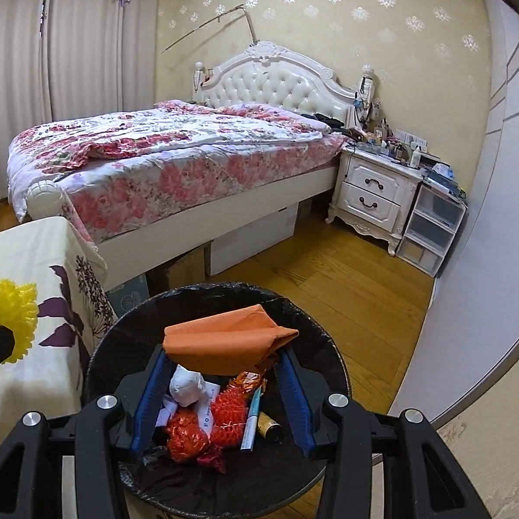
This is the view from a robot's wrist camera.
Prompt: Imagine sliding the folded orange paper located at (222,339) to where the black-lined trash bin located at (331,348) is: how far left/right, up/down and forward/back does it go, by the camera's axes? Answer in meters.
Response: 0.121 m right / 0.048 m down / 0.162 m forward

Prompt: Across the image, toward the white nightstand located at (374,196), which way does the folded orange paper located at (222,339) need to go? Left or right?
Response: right

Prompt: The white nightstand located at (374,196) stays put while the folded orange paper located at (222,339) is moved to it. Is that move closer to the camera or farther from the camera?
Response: farther

